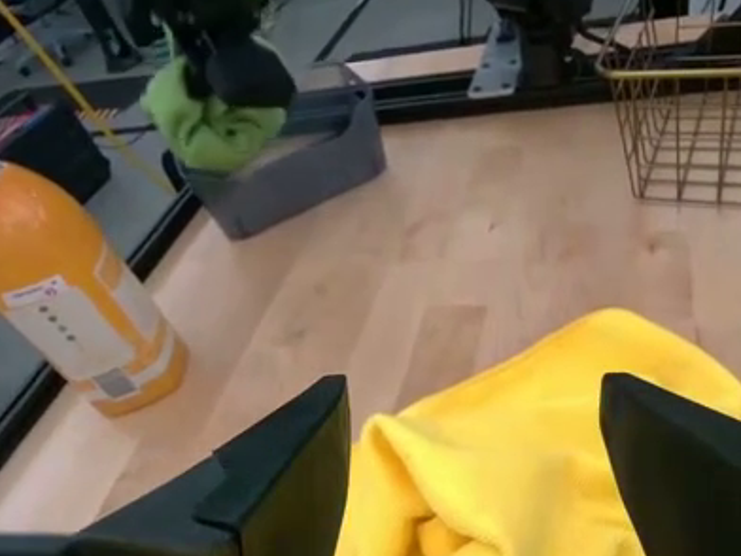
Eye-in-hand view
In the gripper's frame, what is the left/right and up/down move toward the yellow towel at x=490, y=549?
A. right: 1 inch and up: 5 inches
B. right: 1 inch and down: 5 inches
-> B
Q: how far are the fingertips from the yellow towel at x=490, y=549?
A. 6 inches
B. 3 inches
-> A
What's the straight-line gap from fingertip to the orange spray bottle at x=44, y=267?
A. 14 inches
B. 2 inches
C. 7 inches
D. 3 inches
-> A
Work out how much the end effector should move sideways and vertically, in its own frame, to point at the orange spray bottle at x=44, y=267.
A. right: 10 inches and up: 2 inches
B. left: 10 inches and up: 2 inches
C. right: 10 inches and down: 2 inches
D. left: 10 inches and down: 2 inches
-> D
